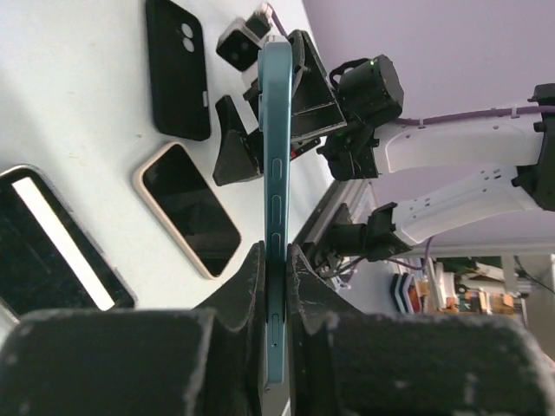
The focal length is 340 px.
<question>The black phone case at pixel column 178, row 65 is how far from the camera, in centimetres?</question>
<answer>38.1 centimetres</answer>
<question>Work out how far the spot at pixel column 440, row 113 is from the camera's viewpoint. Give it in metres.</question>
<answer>0.755 metres</answer>
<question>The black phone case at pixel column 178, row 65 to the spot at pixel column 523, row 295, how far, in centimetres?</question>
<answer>114.9 centimetres</answer>
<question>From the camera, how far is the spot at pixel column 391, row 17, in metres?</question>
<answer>0.697 metres</answer>
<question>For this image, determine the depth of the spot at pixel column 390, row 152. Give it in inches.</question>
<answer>16.8 inches</answer>
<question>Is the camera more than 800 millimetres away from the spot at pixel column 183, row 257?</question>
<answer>No</answer>
